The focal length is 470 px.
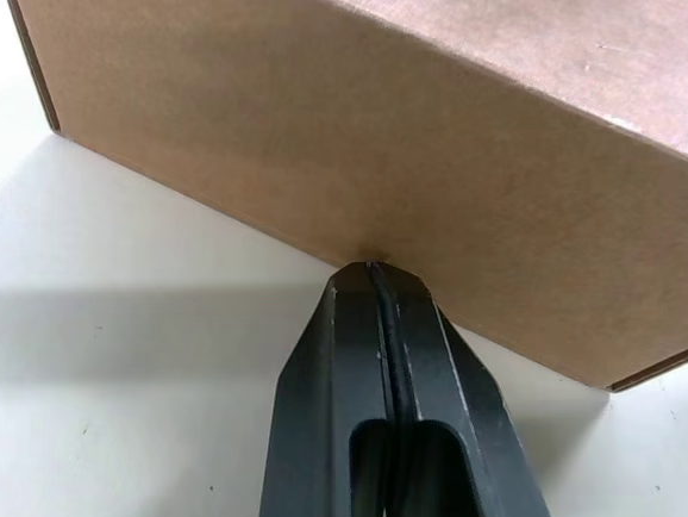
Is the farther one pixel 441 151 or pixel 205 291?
pixel 205 291

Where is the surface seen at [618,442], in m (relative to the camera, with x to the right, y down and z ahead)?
(0.058, 0.039, 0.101)

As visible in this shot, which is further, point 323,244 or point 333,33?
point 323,244

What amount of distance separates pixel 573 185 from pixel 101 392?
0.286 feet

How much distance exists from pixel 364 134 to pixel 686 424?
9.8 centimetres

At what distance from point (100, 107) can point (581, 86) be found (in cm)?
8.8

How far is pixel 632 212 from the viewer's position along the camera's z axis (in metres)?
0.066

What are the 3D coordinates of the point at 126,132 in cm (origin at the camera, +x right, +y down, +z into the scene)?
(-4.6, -2.7, 9.7)

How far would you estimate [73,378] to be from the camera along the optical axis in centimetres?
8.6

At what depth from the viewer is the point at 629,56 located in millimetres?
69

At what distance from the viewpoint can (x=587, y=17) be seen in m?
0.072

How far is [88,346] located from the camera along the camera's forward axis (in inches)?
3.52

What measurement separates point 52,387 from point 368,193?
0.223ft

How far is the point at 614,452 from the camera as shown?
99 mm

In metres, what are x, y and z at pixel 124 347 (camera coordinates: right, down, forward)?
(-0.043, 0.017, 0.090)

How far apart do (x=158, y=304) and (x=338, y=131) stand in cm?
5.2

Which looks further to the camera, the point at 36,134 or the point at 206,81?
the point at 36,134

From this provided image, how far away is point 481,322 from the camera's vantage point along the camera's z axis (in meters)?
0.100

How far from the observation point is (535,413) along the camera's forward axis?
0.100 metres

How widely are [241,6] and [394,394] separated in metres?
0.056

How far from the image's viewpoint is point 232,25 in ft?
0.211
